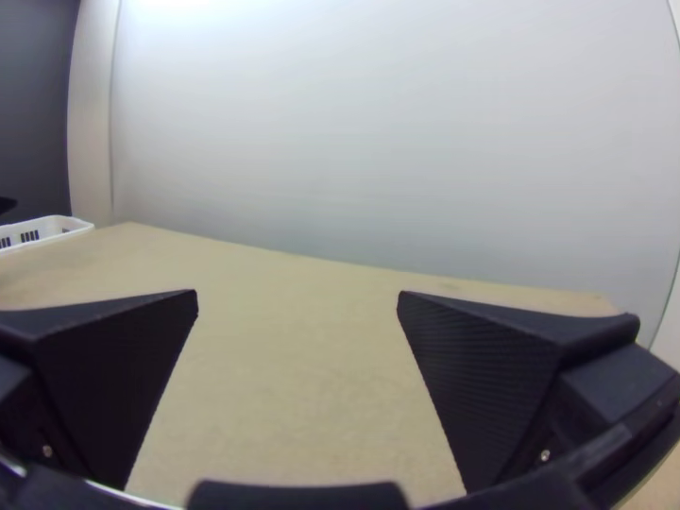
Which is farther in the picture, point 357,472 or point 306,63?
point 306,63

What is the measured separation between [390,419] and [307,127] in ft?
2.08

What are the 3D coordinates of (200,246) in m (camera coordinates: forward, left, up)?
(0.662, 0.302, 0.015)

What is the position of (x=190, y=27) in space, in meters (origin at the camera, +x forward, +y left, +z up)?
(0.725, 0.439, 0.683)

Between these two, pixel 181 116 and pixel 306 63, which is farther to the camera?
pixel 181 116

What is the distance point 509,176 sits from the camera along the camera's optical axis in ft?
1.88

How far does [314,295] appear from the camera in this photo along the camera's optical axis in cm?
47.2

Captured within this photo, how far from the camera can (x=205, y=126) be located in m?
0.80

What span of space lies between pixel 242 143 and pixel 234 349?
60.9 cm

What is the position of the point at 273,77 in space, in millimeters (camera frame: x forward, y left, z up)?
(687, 154, 426)

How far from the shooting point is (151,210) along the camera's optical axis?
980 millimetres

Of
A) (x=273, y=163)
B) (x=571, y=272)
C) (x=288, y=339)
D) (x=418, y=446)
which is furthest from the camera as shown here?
(x=273, y=163)

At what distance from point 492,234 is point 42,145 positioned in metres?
1.95

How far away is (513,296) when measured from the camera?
46.6cm

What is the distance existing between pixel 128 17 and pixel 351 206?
1.17m

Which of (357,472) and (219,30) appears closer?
(357,472)

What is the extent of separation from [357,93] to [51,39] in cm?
174.0

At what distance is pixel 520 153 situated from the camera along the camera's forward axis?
1.804ft

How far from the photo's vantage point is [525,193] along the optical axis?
56.8 centimetres

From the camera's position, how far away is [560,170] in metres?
0.53

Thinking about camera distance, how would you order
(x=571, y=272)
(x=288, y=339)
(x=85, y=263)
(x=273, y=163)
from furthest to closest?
(x=273, y=163)
(x=571, y=272)
(x=85, y=263)
(x=288, y=339)

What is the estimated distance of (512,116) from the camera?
1.749ft

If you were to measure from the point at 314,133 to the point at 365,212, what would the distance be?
212mm
